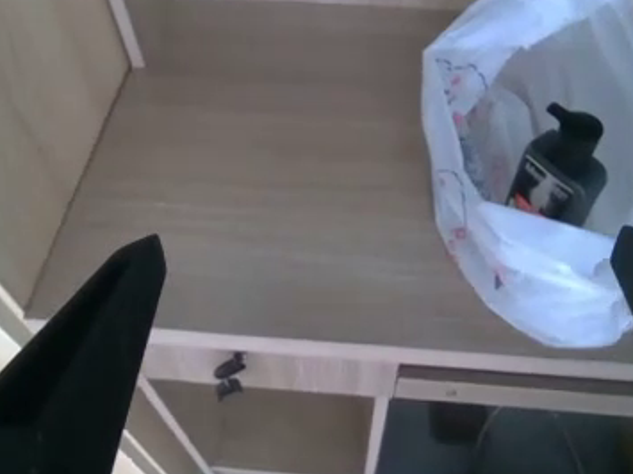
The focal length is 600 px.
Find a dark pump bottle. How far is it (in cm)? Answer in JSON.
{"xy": [559, 179], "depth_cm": 46.5}
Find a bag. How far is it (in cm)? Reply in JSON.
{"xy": [548, 43], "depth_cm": 61.0}
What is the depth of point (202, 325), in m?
0.50
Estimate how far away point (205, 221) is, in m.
0.56
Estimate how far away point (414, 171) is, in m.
0.59
